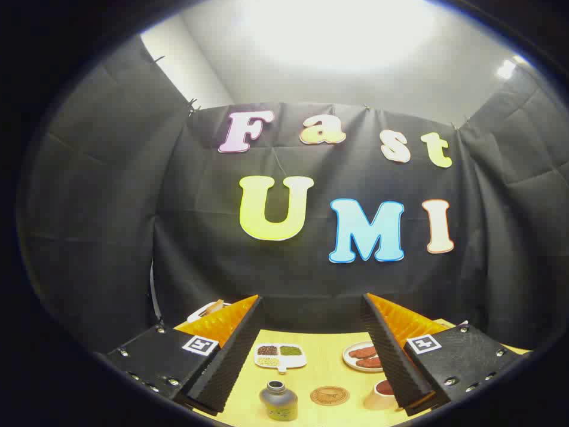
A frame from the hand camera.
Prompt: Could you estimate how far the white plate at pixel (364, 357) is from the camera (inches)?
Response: About 16.1 inches.

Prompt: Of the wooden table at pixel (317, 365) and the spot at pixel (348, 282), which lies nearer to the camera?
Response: The wooden table at pixel (317, 365).

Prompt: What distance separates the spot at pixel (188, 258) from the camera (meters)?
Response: About 0.797 meters.

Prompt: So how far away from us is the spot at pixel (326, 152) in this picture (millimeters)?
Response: About 874 millimeters.

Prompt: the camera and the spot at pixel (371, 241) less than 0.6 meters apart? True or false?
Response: False.

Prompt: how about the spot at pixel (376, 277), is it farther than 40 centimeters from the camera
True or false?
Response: True.

